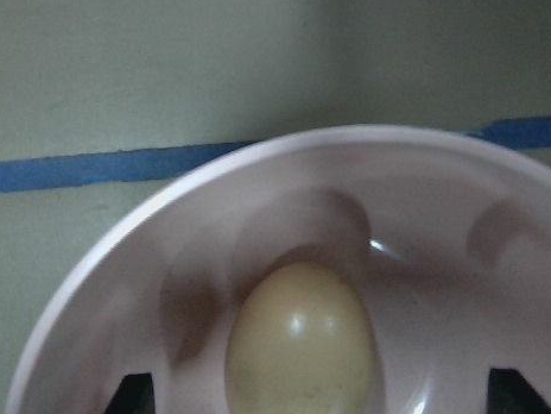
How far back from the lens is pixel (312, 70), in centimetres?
17.1cm
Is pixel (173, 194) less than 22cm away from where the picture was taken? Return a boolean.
True
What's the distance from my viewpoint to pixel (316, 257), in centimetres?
16.9cm
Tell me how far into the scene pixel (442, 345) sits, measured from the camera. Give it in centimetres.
17.2cm
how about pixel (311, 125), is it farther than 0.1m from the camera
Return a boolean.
True
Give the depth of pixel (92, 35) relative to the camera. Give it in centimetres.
16.7cm
